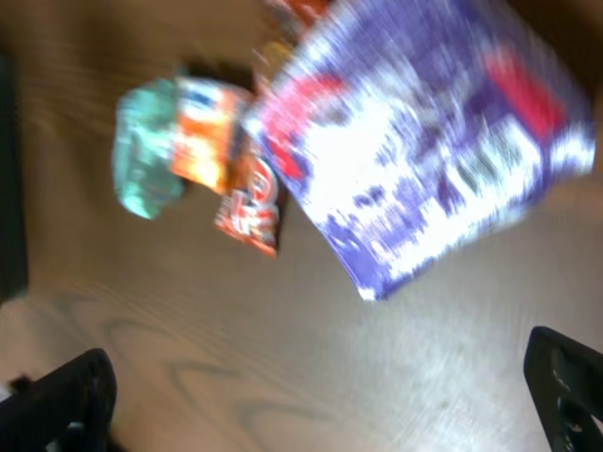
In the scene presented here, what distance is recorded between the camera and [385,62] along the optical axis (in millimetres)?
171

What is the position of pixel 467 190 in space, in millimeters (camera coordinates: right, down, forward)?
(69, -15, 167)

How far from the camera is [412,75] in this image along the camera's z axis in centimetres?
16.7

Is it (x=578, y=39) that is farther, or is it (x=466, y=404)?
(x=466, y=404)

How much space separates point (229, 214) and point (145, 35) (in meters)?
0.181

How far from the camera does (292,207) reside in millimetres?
291

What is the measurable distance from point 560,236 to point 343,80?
0.134m

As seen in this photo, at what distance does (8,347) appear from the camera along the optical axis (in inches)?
25.26

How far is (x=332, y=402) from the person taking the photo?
303 millimetres

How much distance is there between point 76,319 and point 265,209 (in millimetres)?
361

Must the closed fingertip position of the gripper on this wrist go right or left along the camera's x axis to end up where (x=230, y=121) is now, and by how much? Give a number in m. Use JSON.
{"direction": "left", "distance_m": 0.048}

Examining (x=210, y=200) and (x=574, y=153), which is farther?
(x=210, y=200)

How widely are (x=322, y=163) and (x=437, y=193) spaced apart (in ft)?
0.189

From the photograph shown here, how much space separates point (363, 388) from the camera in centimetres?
28.5

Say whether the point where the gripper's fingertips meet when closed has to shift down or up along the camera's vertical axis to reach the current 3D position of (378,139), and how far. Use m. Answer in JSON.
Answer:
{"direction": "up", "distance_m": 0.072}

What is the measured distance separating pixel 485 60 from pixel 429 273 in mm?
127

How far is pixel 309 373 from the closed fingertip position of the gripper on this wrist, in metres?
0.228

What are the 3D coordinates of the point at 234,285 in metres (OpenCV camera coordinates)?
(-0.055, 0.049, 0.338)

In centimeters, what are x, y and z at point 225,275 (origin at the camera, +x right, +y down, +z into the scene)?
(-6.3, 4.1, 34.2)

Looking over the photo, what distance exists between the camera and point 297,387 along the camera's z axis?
32.0 centimetres

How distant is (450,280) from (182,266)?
23.6 centimetres

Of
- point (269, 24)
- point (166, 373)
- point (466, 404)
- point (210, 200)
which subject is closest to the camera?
point (466, 404)

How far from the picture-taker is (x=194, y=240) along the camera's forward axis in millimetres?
356

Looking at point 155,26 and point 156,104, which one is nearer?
point 156,104

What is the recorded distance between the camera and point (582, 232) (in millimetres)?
197

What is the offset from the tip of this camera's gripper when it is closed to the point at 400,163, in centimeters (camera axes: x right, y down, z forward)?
(4.1, -6.1, 7.9)

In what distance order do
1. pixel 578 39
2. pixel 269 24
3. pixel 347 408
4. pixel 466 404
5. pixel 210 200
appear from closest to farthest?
pixel 578 39
pixel 466 404
pixel 269 24
pixel 347 408
pixel 210 200
